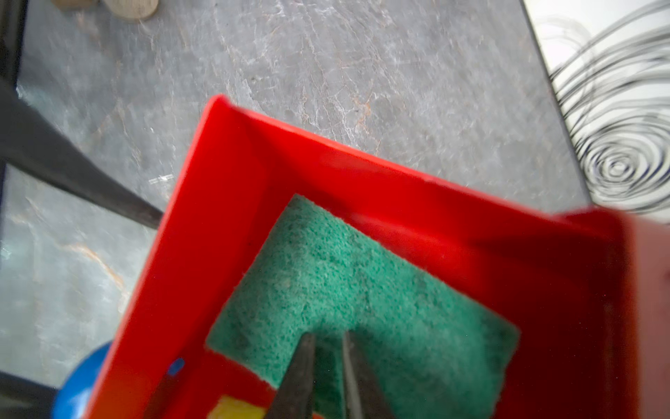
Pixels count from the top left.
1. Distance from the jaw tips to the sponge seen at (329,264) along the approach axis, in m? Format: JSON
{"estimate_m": 0.03}
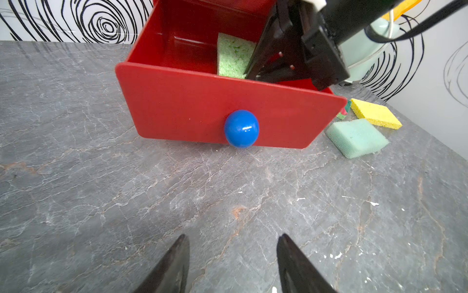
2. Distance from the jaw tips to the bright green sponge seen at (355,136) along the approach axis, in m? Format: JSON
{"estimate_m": 0.24}
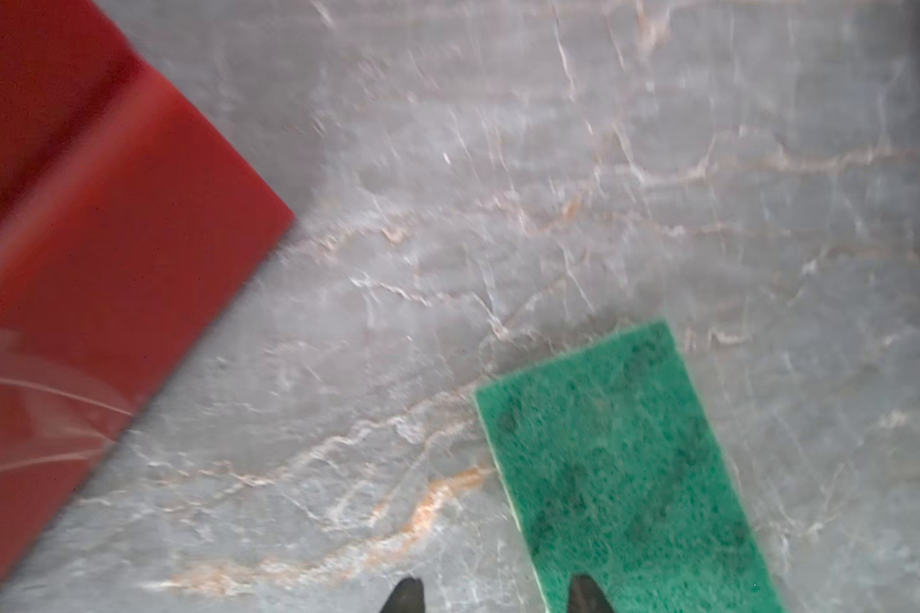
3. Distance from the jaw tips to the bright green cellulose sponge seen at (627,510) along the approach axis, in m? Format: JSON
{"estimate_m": 0.04}
